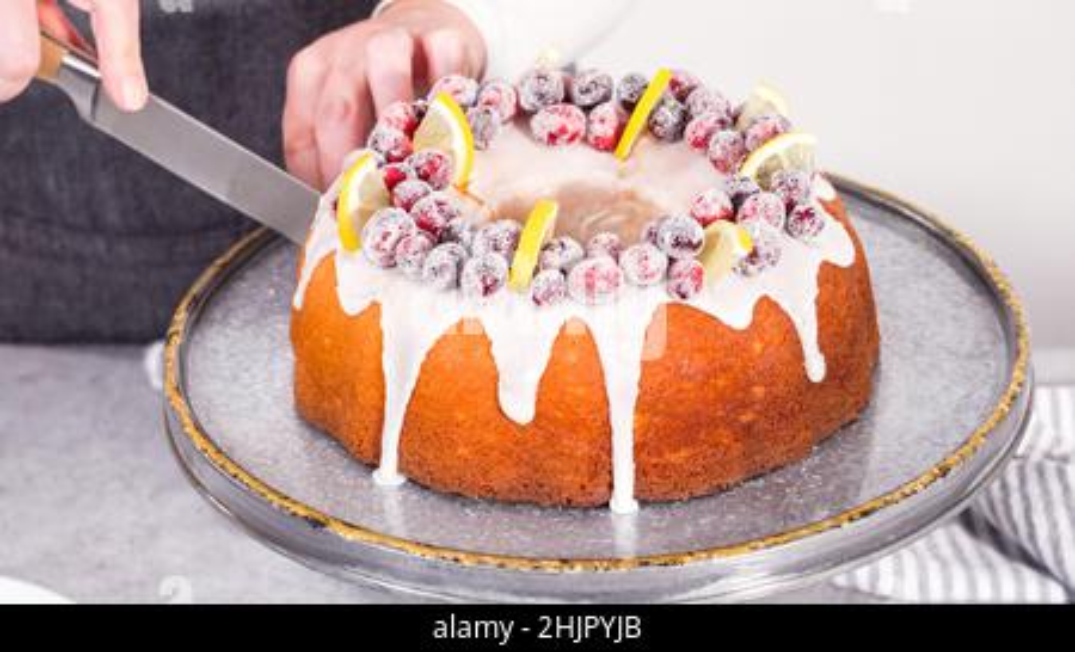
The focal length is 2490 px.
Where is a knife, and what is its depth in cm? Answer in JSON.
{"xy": [185, 146], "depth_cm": 104.5}
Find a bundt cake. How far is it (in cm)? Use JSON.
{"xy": [584, 294], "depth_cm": 95.9}
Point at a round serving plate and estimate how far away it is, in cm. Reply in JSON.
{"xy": [603, 550], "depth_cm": 94.0}
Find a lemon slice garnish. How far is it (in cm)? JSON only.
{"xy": [359, 199], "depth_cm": 101.3}
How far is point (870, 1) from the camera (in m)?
1.437
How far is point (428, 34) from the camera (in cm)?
114.4
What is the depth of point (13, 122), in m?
1.268
